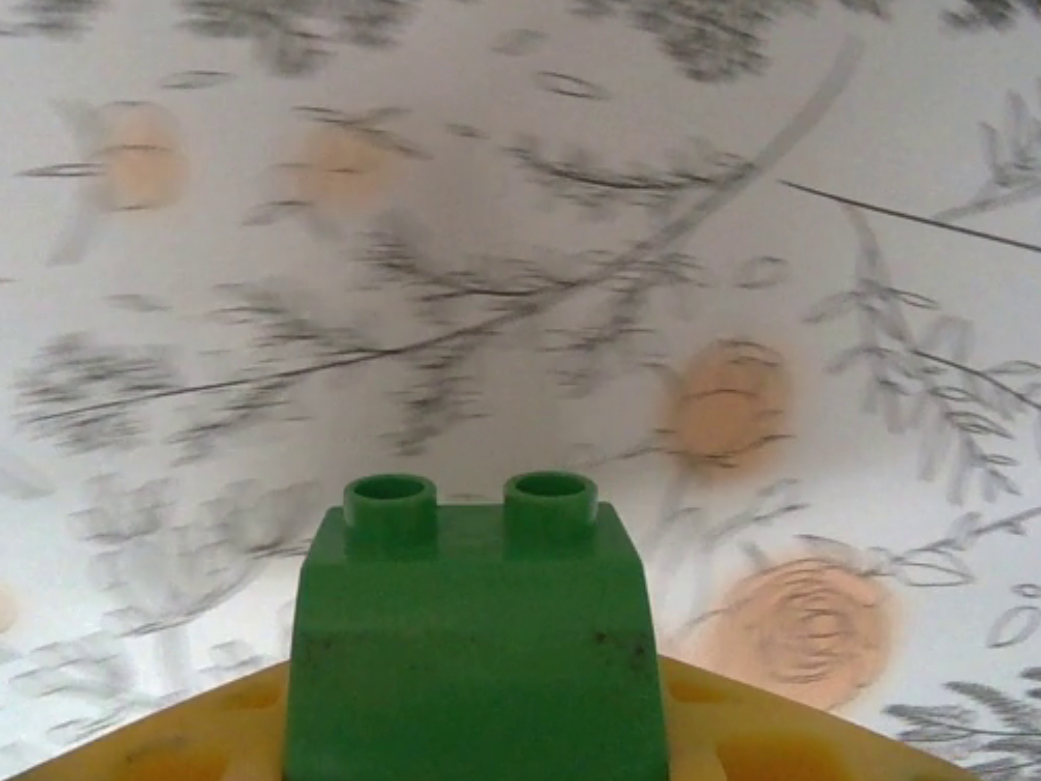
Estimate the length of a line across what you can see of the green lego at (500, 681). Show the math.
Real span ≈ 3.3 cm
Edge pixels: (290, 681), (659, 681)
Apparent span = 659 - 290 = 369 px
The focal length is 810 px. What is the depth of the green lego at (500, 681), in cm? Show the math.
Distance from the camera = focal length · real span / apparent span = 810 · 3.3 / 369 = 7.2 cm
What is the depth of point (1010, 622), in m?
0.13
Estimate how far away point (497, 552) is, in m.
0.08
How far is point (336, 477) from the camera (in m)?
0.12
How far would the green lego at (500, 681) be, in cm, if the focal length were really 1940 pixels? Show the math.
Distance from the camera = focal length · real span / apparent span = 1940 · 3.3 / 369 = 17.3 cm
